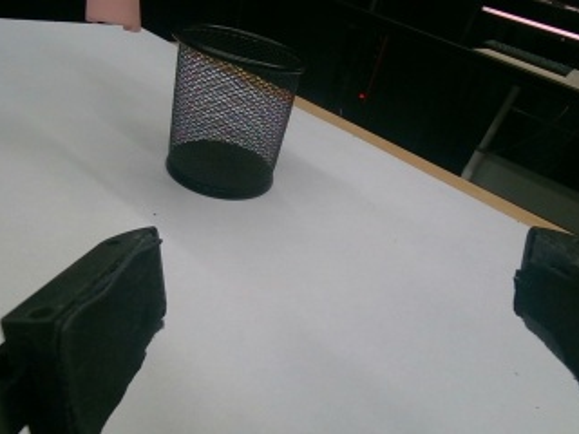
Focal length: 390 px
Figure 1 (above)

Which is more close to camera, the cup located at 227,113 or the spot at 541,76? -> The cup located at 227,113.
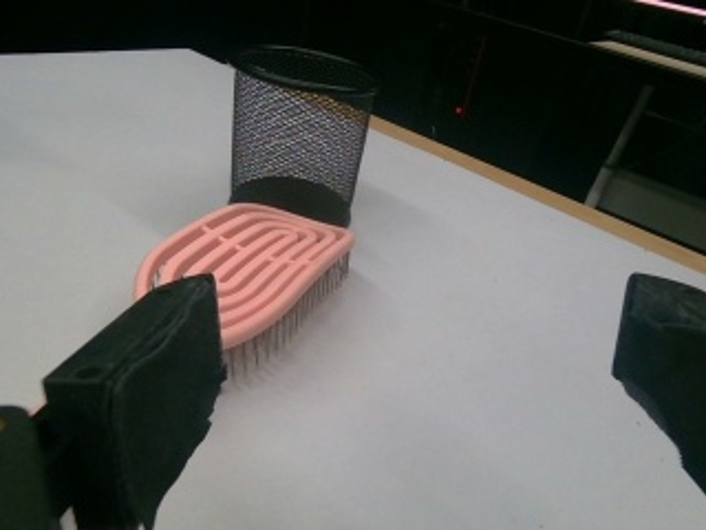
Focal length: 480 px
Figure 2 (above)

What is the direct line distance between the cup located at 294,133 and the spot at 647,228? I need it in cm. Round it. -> Approx. 166cm.
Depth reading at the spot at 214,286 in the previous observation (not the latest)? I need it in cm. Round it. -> Approx. 21cm.
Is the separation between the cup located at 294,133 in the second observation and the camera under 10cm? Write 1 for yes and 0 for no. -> 0
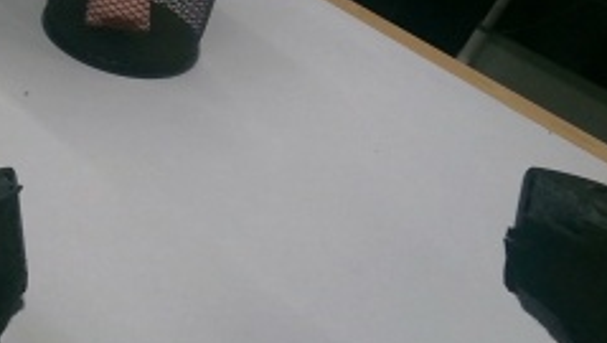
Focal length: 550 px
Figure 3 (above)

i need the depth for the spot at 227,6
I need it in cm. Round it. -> Approx. 37cm.
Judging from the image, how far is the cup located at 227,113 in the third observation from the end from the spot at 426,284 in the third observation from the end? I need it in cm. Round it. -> Approx. 17cm.
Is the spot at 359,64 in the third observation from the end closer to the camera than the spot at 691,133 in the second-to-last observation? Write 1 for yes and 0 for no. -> 0
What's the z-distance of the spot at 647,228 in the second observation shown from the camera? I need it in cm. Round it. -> Approx. 157cm.
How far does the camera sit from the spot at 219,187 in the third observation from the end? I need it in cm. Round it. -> Approx. 28cm.
